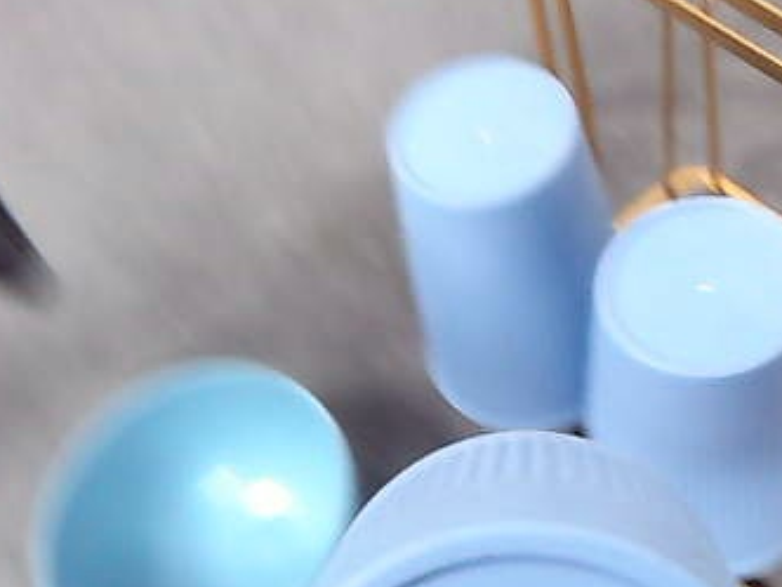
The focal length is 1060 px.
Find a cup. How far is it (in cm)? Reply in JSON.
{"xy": [502, 208], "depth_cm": 30.2}
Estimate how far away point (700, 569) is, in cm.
10.2
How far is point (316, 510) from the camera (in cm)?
42.4
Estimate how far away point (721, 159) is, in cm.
48.1
